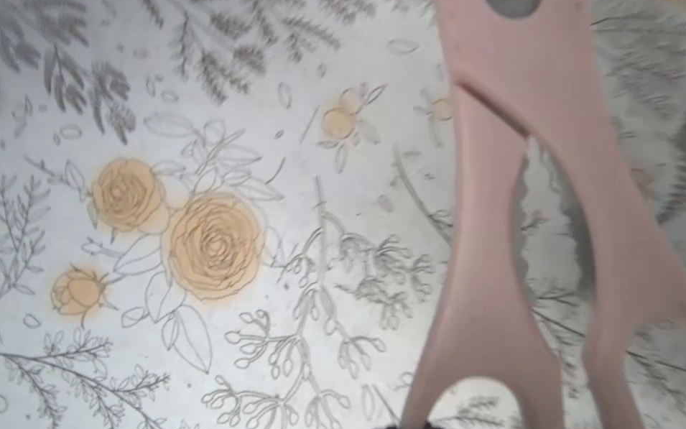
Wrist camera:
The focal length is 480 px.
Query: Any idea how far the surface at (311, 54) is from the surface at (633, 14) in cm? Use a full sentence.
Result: As the crow flies, the surface at (311, 54) to the surface at (633, 14) is 13.0 centimeters.
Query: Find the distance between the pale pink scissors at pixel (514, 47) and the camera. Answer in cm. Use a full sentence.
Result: The distance between the camera and the pale pink scissors at pixel (514, 47) comes out to 7.9 centimeters.
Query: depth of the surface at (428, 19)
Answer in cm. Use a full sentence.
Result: The distance from the camera to the surface at (428, 19) is 18.8 centimeters.
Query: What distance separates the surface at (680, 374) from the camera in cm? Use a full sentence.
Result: The estimated depth of the surface at (680, 374) from the camera is 16.6 centimeters.
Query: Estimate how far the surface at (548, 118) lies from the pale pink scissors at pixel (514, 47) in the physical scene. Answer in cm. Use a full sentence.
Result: The surface at (548, 118) lies at a distance from the pale pink scissors at pixel (514, 47) of about 1.3 centimeters.
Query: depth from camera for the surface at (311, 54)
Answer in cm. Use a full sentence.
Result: From where the picture was taken, the surface at (311, 54) is about 19.6 centimeters away.
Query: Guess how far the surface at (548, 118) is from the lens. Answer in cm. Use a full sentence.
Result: From where the picture was taken, the surface at (548, 118) is about 8.0 centimeters away.
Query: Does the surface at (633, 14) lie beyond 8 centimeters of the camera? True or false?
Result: true
